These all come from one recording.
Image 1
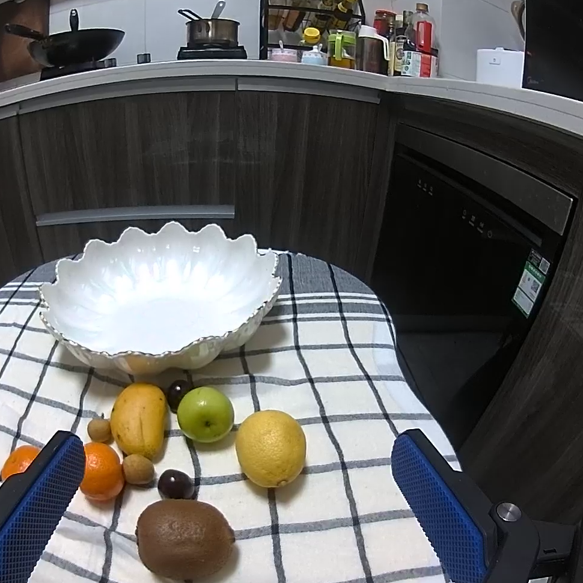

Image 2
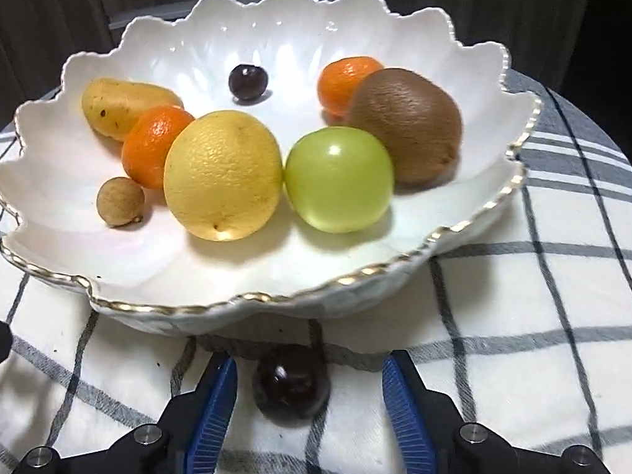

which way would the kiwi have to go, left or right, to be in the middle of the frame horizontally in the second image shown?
Left
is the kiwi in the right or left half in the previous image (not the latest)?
Left
